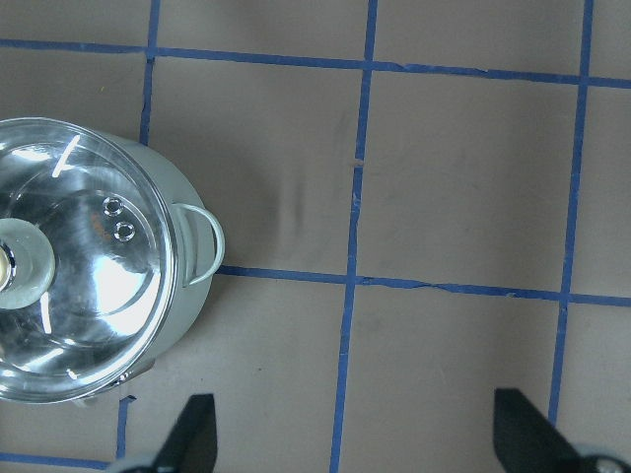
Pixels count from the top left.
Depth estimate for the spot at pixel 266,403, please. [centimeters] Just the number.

51.7

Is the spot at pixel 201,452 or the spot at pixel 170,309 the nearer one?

spot at pixel 201,452

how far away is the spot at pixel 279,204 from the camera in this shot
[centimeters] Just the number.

51.1

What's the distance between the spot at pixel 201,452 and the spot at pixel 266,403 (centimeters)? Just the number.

41.0

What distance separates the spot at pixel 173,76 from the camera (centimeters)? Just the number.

51.1

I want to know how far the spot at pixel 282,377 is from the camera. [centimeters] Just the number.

51.6

